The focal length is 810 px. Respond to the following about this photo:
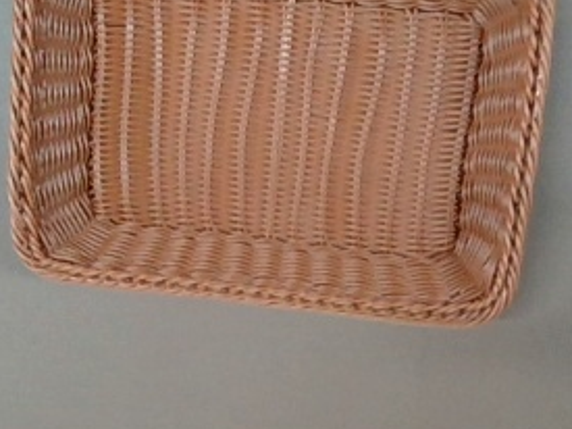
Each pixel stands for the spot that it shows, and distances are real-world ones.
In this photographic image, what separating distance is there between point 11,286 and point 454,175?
0.344 meters

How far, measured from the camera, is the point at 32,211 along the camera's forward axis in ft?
1.818

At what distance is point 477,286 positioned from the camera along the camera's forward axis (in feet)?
1.791

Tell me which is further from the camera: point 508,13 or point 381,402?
point 381,402

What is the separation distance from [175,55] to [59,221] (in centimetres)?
14.4

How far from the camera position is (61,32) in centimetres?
56.5

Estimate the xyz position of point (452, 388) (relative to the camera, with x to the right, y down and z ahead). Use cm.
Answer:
(12.7, 13.3, 60.4)

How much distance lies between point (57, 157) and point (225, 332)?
0.580 ft

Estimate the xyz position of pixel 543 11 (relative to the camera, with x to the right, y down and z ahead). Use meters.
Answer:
(0.161, -0.126, 0.504)

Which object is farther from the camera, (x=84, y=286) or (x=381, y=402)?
(x=381, y=402)

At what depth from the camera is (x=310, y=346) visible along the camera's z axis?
60.9 cm

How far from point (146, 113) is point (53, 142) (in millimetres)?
69

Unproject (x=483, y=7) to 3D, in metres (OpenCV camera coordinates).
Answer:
(0.134, -0.139, 0.549)

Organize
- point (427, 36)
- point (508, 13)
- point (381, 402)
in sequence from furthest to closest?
point (381, 402)
point (427, 36)
point (508, 13)

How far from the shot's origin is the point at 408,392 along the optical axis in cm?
60.7

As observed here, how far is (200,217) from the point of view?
1.967 ft

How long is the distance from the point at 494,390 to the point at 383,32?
0.910 ft

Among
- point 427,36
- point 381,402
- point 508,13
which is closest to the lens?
point 508,13

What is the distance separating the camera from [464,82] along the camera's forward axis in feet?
1.869

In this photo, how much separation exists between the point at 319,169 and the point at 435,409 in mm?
203

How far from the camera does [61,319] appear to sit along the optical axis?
2.045 ft

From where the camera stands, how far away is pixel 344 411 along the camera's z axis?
613 millimetres

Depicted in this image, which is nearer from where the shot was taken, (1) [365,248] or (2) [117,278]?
(2) [117,278]
